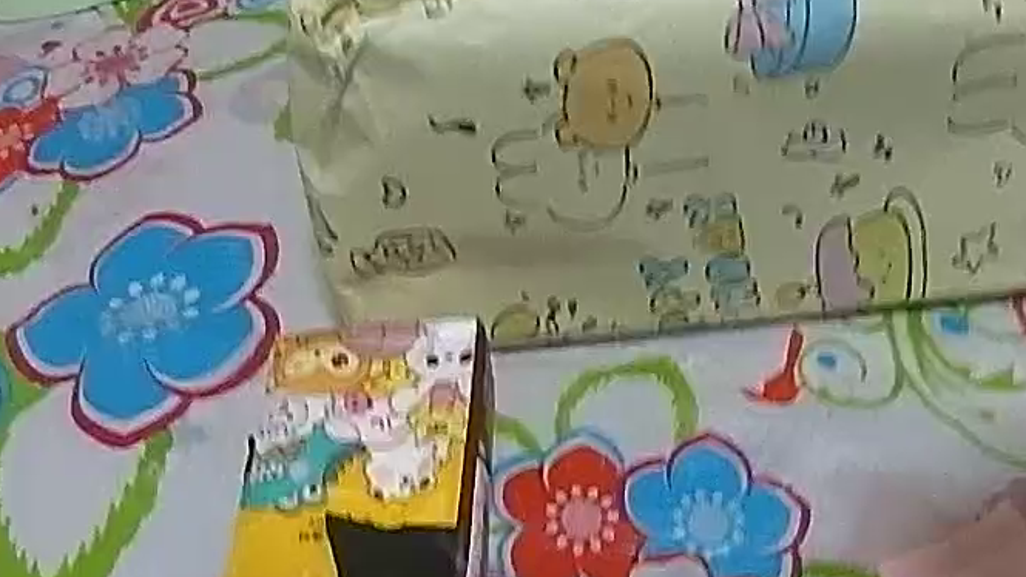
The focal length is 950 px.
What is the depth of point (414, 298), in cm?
22.4
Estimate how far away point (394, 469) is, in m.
0.19
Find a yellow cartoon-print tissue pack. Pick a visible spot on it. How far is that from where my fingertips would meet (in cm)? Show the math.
Where the fingertips would meet: at (544, 574), depth ≈ 13.1 cm
Yellow cartoon-print tissue pack: at (367, 469), depth ≈ 18.9 cm
Ahead = object depth - fingertip depth = 18.9 - 13.1 = 5.8 cm
Right of the fingertips ≈ -3.6 cm
Down from the fingertips ≈ -0.6 cm
Total distance = √(ahead² + right² + down²) = √(5.8² + (-3.6)² + (-0.6)²) = 6.9 cm
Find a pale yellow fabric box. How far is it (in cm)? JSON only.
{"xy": [691, 114], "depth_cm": 18.8}
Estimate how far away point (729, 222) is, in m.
0.21
